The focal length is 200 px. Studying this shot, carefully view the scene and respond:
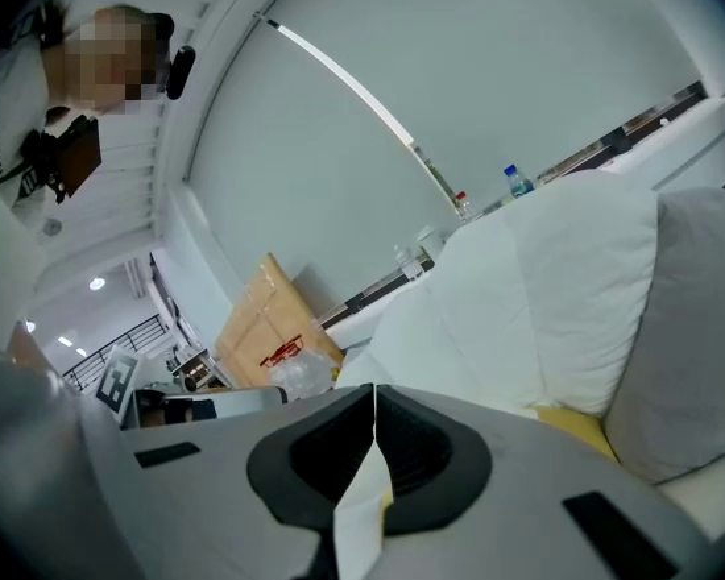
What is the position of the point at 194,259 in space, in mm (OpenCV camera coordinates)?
(-1852, -332, 1810)

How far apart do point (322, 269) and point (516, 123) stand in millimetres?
1297

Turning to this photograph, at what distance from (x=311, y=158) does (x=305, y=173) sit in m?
0.096

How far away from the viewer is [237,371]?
7.520 feet

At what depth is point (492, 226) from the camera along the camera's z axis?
0.350m

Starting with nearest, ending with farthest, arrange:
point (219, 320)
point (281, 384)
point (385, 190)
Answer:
point (385, 190) < point (281, 384) < point (219, 320)

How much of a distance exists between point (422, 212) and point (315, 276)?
0.818 m

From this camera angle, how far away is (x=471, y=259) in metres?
0.387

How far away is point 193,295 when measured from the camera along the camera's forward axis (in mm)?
2264

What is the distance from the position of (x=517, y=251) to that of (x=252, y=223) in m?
1.715

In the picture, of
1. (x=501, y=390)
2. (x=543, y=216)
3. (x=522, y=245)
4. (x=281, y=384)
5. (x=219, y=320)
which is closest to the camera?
(x=543, y=216)

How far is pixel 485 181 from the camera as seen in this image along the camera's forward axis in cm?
68.9

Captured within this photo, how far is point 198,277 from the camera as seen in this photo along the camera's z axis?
76.06 inches

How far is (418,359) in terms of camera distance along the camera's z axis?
464 millimetres

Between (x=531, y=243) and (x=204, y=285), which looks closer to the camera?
(x=531, y=243)

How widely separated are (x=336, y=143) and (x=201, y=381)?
3.179 meters

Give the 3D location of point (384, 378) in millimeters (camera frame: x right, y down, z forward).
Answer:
(57, 239, 504)

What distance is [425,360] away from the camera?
0.453 m

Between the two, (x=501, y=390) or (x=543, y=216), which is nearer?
(x=543, y=216)

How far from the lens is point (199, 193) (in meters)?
1.708

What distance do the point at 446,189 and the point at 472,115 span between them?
34.8 cm

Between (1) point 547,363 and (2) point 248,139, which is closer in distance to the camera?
(1) point 547,363

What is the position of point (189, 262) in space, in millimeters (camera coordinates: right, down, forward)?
(-2066, -312, 1935)
